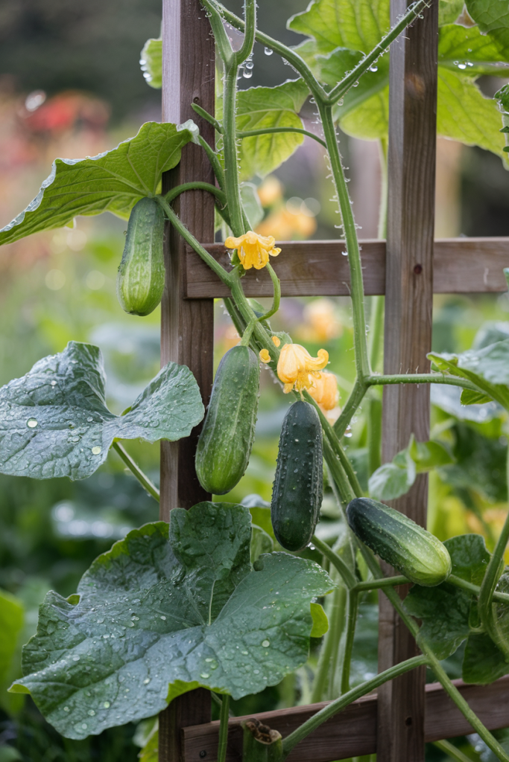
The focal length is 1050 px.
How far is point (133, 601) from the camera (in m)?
0.777
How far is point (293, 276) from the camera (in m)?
0.876
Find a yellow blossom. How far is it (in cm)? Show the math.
Position in the image: (253, 249)
Edges: (224, 243), (278, 254)
Size in the image = sqrt((278 - 224)**2 + (254 - 243)**2) = 55 px
Actual size ~ 4.0 cm
Depth = focal length * actual size / size in the image = 1050 * 4.0 / 55 = 76.4 cm
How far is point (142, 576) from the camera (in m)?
0.813
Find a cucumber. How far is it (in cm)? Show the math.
Position in the image: (298, 478)
Edges: (292, 549), (303, 402)
Size in the image = sqrt((303 - 292)**2 + (549 - 402)**2) = 147 px
Actual size ~ 10.5 cm
Depth = focal length * actual size / size in the image = 1050 * 10.5 / 147 = 75.0 cm
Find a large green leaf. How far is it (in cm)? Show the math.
Position in the image: (171, 622)
Edges: (15, 688), (315, 565)
Size in the image = sqrt((315 - 15)**2 + (688 - 565)**2) = 324 px
Actual size ~ 23.1 cm
Depth = focal length * actual size / size in the image = 1050 * 23.1 / 324 = 74.9 cm
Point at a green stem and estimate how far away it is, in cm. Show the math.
Position in the image: (348, 245)
Edges: (325, 105), (369, 375)
Size in the image = sqrt((369 - 325)**2 + (375 - 105)**2) = 274 px
Actual size ~ 21.5 cm
Depth = focal length * actual size / size in the image = 1050 * 21.5 / 274 = 82.4 cm
